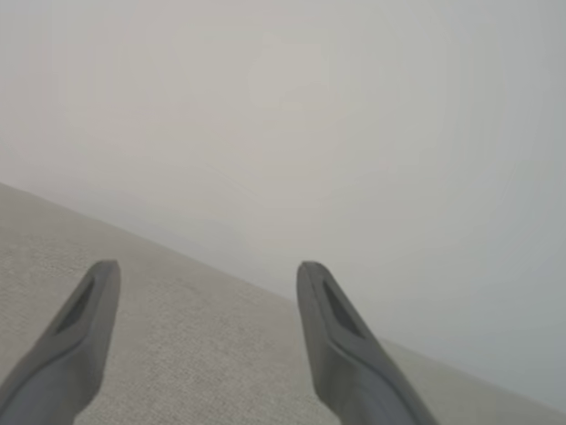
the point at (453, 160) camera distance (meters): 0.519
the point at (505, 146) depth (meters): 0.503
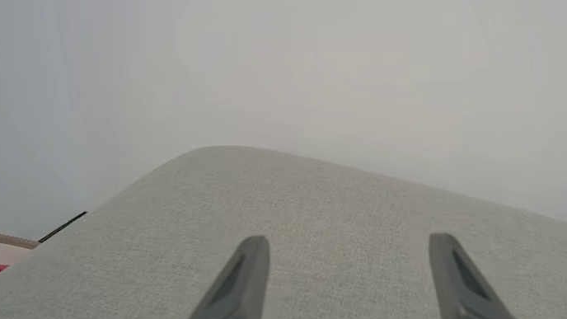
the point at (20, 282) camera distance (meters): 0.304
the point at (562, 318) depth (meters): 0.256
